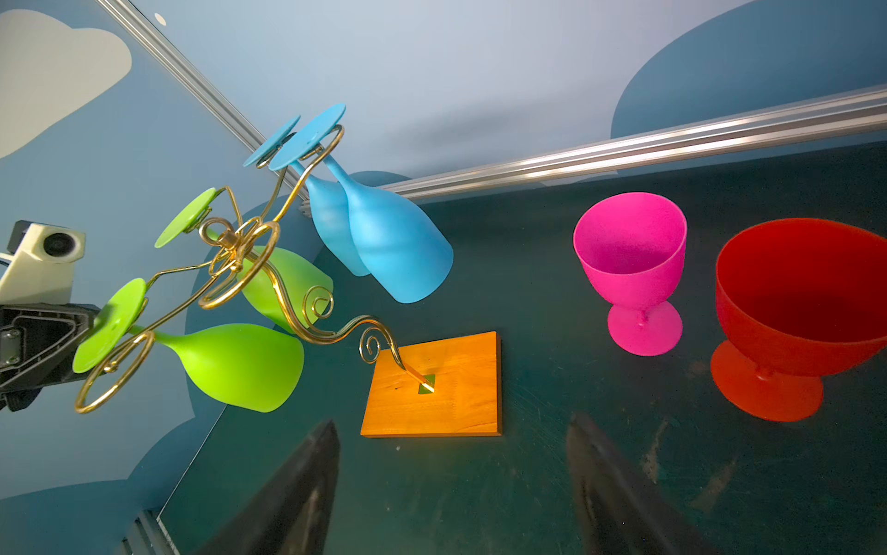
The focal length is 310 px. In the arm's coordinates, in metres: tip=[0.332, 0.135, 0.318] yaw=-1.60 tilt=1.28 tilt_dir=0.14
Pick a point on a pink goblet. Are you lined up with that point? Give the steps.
Pink goblet: pixel (629, 236)
Where the gripper would land if it went straight down: (598, 528)
Offset right in the image ≈ 0.111 m
Offset up in the image ≈ 0.194 m
Image right, in the arm's axes = (cos(yaw), sin(yaw)) = (cos(-1.60), sin(-1.60)) = (-0.029, -1.000)
Image up, in the arm's axes = (-sin(yaw), cos(yaw)) = (1.000, -0.029)
Move = offset right * image right + offset up * image up = 0.111 * (-0.029, -1.000) + 0.194 * (1.000, -0.029) = (0.191, -0.117) m
Goal = tip + move = (0.332, 0.135) + (0.191, -0.117) = (0.523, 0.018) m
Distance to move = sqrt(0.191^2 + (-0.117)^2) = 0.224 m
Lined up (within 0.02 m)? 0.224 >= 0.02, so no
